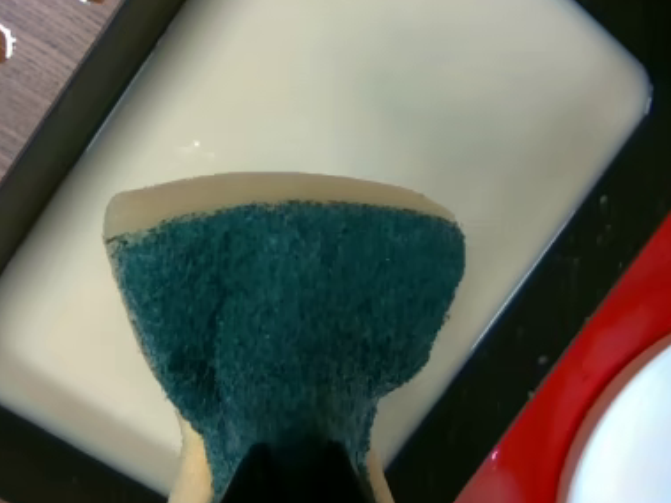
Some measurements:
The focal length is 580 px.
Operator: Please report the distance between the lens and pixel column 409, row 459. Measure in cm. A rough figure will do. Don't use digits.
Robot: Twenty-four centimetres
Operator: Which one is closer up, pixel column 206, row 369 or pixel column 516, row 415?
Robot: Pixel column 206, row 369
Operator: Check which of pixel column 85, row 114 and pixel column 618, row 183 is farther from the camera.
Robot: Pixel column 618, row 183
